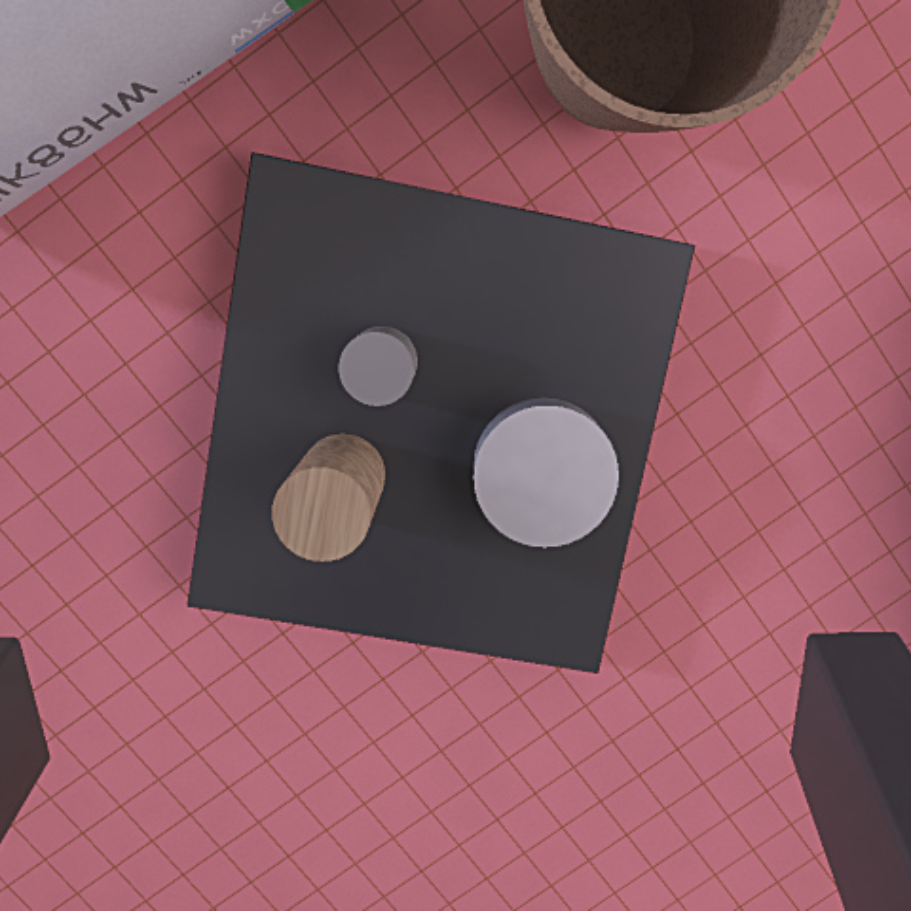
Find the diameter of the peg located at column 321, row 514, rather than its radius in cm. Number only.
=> 1.9
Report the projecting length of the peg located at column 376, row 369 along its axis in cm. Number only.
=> 1.6
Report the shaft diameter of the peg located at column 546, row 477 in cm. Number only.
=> 3.2
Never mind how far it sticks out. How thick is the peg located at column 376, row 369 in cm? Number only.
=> 1.6
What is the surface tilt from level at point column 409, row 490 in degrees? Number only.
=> 0
